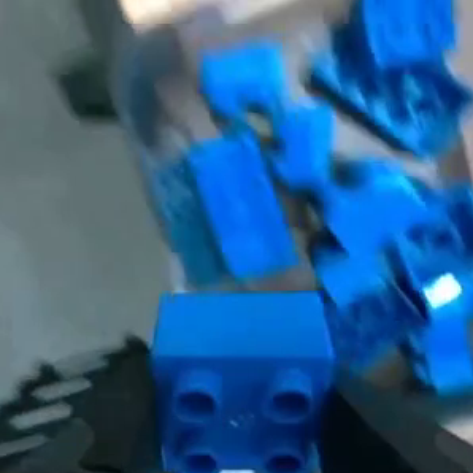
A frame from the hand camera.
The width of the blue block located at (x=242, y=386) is 3 cm.
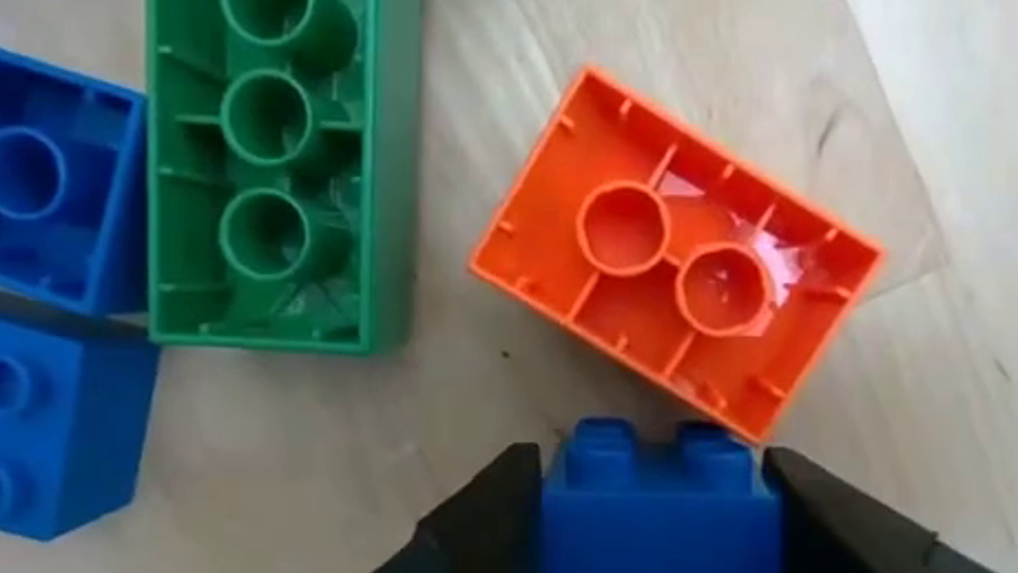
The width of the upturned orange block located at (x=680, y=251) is 3 cm.
